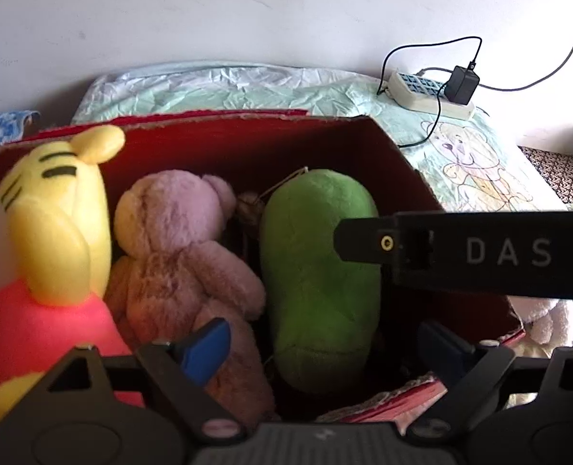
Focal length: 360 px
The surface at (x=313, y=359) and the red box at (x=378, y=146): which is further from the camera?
The red box at (x=378, y=146).

